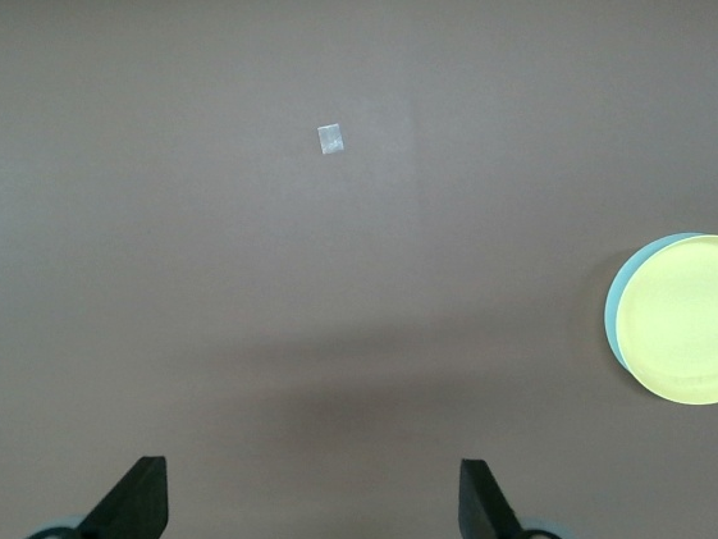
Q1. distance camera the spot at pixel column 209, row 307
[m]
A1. 0.572 m

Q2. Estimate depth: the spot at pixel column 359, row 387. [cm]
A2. 58.1 cm

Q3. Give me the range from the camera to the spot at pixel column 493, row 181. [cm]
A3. 55.4 cm

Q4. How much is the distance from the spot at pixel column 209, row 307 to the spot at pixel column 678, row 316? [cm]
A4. 53.8 cm

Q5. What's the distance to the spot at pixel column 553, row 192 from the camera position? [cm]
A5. 55.4 cm

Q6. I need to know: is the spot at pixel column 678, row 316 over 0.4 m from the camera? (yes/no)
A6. yes

